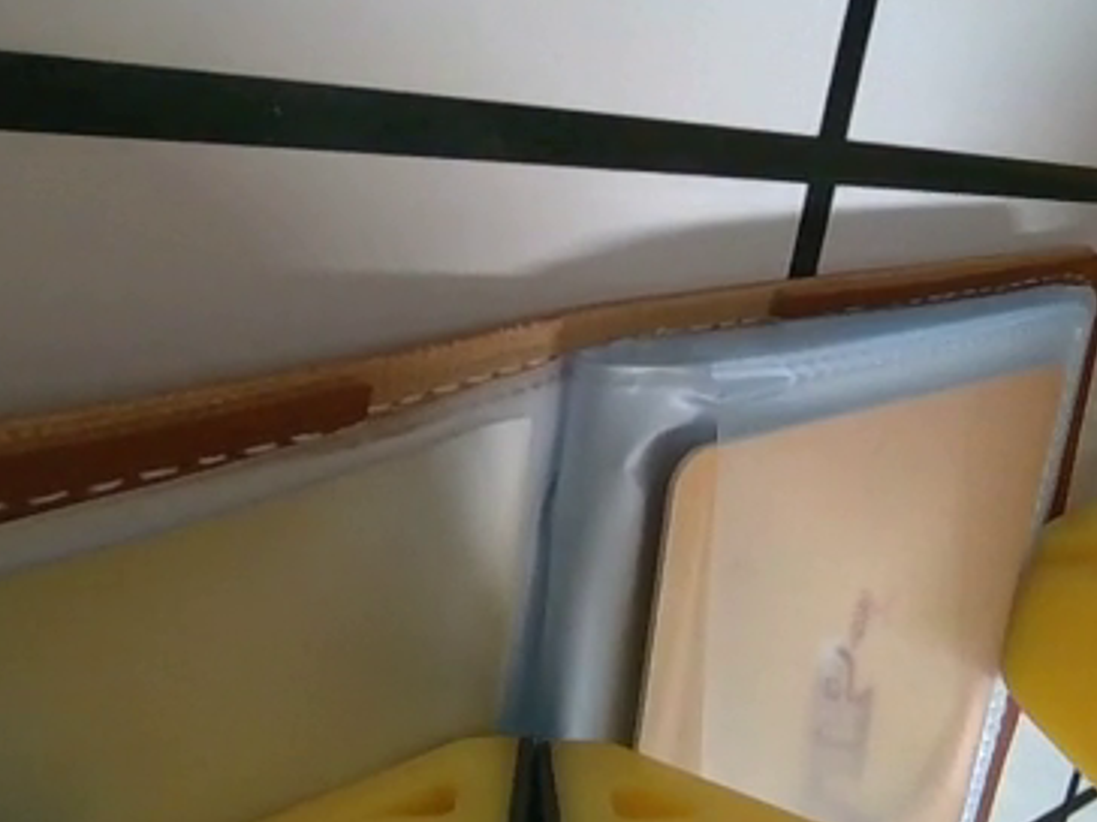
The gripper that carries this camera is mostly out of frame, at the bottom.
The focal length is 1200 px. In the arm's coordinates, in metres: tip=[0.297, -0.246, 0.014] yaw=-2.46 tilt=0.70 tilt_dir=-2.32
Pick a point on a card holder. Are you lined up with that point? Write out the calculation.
Card holder: pixel (16, 489)
Spot straight below the gripper: (487, 752)
Offset right in the picture ≈ -0.032 m
Offset up in the picture ≈ 0.035 m
Picture right, in the arm's axes = (cos(yaw), sin(yaw)) = (cos(-2.46), sin(-2.46)) = (-0.777, -0.630)
Picture up, in the arm's axes = (-sin(yaw), cos(yaw)) = (0.630, -0.777)
Move = offset right × picture right + offset up × picture up = -0.032 × (-0.777, -0.630) + 0.035 × (0.630, -0.777) = (0.047, -0.007) m
New position = tip + move = (0.297, -0.246) + (0.047, -0.007) = (0.344, -0.253) m
Length of the move = √(0.047² + (-0.007)²) = 0.048 m
Lined up (within 0.02 m)? 0.048 ≥ 0.02, so no
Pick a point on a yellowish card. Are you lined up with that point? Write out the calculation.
Yellowish card: pixel (842, 567)
Spot straight below the gripper: (487, 752)
Offset right in the picture ≈ 0.031 m
Offset up in the picture ≈ 0.011 m
Picture right, in the arm's axes = (cos(yaw), sin(yaw)) = (cos(-2.46), sin(-2.46)) = (-0.777, -0.630)
Picture up, in the arm's axes = (-sin(yaw), cos(yaw)) = (0.630, -0.777)
Move = offset right × picture right + offset up × picture up = 0.031 × (-0.777, -0.630) + 0.011 × (0.630, -0.777) = (-0.017, -0.028) m
New position = tip + move = (0.297, -0.246) + (-0.017, -0.028) = (0.280, -0.274) m
Length of the move = √((-0.017)² + (-0.028)²) = 0.033 m
Lined up (within 0.02 m)? 0.033 ≥ 0.02, so no
